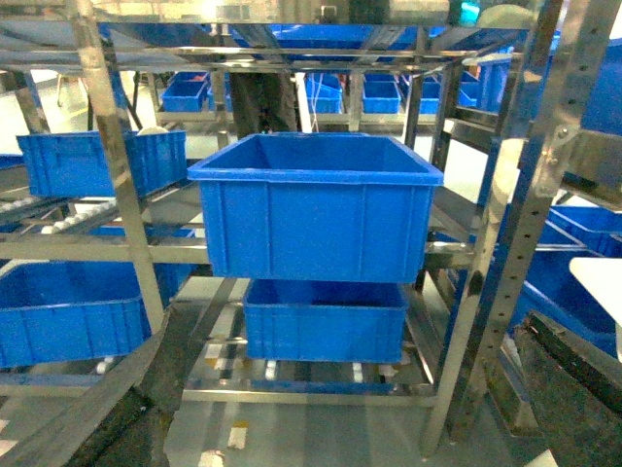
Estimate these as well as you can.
Distance from the surface at (41,171) to the surface at (282,417)? No need to be exact.
Answer:
0.95 meters
In the actual world, the surface at (396,212) is how far from the surface at (374,428)? No need to be exact.
Answer:
0.84 meters
I need to know: is the surface at (265,341) over 2 meters from the camera? True or false?
Answer:
False
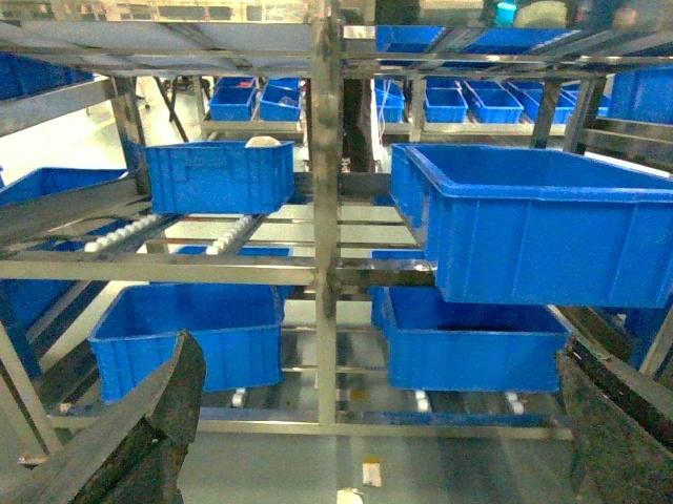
Distance from the surface at (240,166) to the surface at (348,442)? No need to be exact.
Answer:
0.81 meters
In the actual world, the surface at (393,459) is how far from the surface at (528,46)? No need to be exact.
Answer:
1.04 meters
I need to know: is the surface at (348,442) over 1.9 meters from the camera? True or false?
Answer:
False
